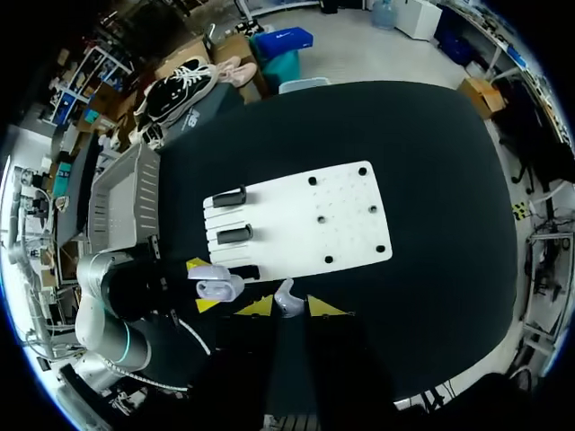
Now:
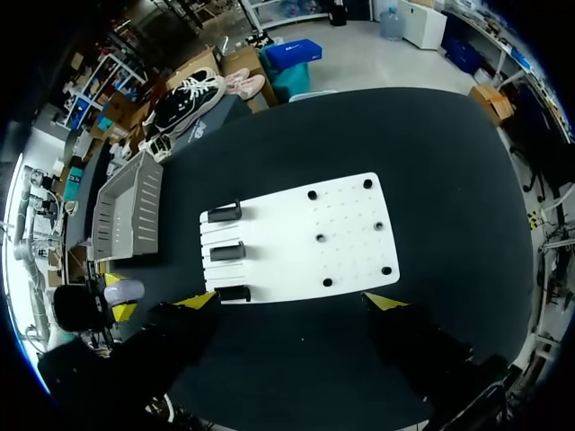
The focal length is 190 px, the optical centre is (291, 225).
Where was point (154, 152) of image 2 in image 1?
[147, 141]
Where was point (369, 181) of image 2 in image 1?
[364, 169]
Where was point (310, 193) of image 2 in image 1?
[310, 179]
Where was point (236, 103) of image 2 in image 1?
[229, 92]
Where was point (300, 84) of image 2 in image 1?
[290, 72]
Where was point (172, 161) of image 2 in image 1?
[167, 149]
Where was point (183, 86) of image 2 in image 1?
[175, 75]
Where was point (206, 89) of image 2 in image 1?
[199, 78]
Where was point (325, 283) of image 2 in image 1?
[327, 260]
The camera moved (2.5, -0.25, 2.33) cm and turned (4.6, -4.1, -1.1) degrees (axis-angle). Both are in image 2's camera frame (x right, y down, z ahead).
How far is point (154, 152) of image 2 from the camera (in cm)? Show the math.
Match in image 1: (147, 141)
Lens distortion: too large to triangulate
Depth by eye ≈ 62.1 cm
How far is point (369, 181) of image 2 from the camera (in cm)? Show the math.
Match in image 1: (364, 169)
Lens distortion: too large to triangulate
Depth by eye ≈ 24.0 cm
